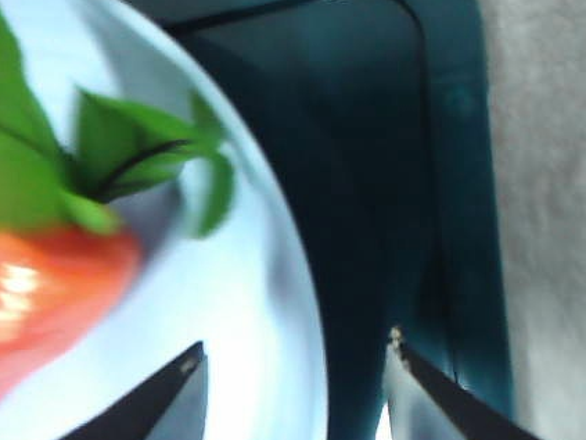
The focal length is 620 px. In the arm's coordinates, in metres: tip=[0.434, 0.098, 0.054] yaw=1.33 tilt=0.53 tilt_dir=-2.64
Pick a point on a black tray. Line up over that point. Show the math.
Black tray: at (344, 47)
Spot straight below the gripper: (327, 372)
Error right in the image ≈ -0.001 m
Error up in the image ≈ 0.075 m
Image right, in the arm's axes = (cos(yaw), sin(yaw)) = (cos(1.33), sin(1.33)) = (0.238, 0.971)
Image up, in the arm's axes = (-sin(yaw), cos(yaw)) = (-0.971, 0.238)
Move = error right × image right + error up × image up = -0.001 × (0.238, 0.971) + 0.075 × (-0.971, 0.238) = (-0.073, 0.017) m
New position = tip + move = (0.434, 0.098) + (-0.073, 0.017) = (0.361, 0.115) m
Length of the move = √((-0.073)² + 0.017²) = 0.075 m
Lined up before moving (within 0.02 m)? 0.075 ≥ 0.02, so no
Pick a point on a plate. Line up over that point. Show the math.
Plate: at (233, 290)
Spot straight below the gripper: (327, 372)
Error right in the image ≈ -0.030 m
Error up in the image ≈ 0.015 m
Image right, in the arm's axes = (cos(yaw), sin(yaw)) = (cos(1.33), sin(1.33)) = (0.238, 0.971)
Image up, in the arm's axes = (-sin(yaw), cos(yaw)) = (-0.971, 0.238)
Move = error right × image right + error up × image up = -0.030 × (0.238, 0.971) + 0.015 × (-0.971, 0.238) = (-0.022, -0.026) m
New position = tip + move = (0.434, 0.098) + (-0.022, -0.026) = (0.412, 0.072) m
Length of the move = √((-0.022)² + (-0.026)²) = 0.034 m
Lined up before moving (within 0.02 m)? 0.034 ≥ 0.02, so no
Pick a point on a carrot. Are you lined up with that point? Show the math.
Carrot: at (39, 260)
Spot straight below the gripper: (327, 372)
Error right in the image ≈ -0.061 m
Error up in the image ≈ 0.023 m
Image right, in the arm's axes = (cos(yaw), sin(yaw)) = (cos(1.33), sin(1.33)) = (0.238, 0.971)
Image up, in the arm's axes = (-sin(yaw), cos(yaw)) = (-0.971, 0.238)
Move = error right × image right + error up × image up = -0.061 × (0.238, 0.971) + 0.023 × (-0.971, 0.238) = (-0.037, -0.054) m
New position = tip + move = (0.434, 0.098) + (-0.037, -0.054) = (0.397, 0.044) m
Length of the move = √((-0.037)² + (-0.054)²) = 0.065 m
Lined up (within 0.02 m)? 0.065 ≥ 0.02, so no
